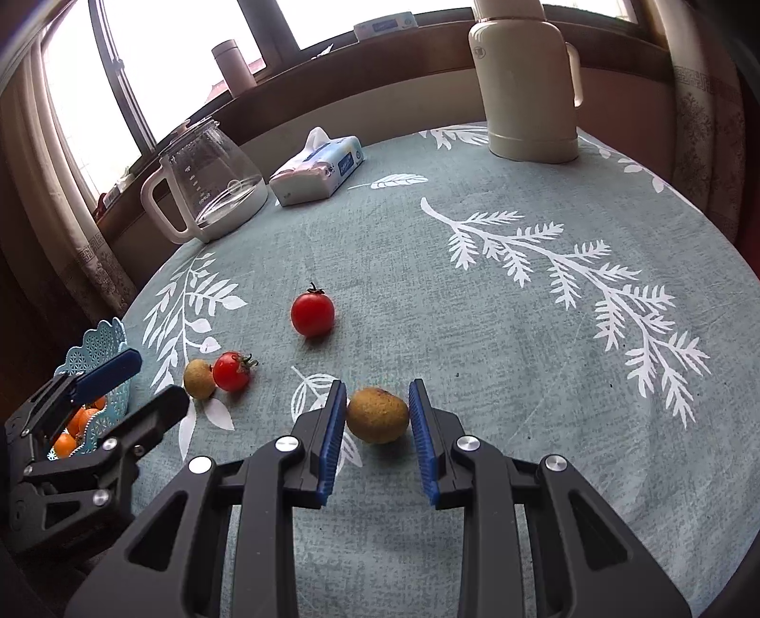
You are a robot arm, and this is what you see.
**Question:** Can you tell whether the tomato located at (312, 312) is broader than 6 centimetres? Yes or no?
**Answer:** No.

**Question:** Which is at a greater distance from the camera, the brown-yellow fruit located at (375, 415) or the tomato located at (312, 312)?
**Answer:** The tomato.

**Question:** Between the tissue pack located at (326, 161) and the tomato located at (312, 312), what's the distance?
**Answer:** 25.4 centimetres.

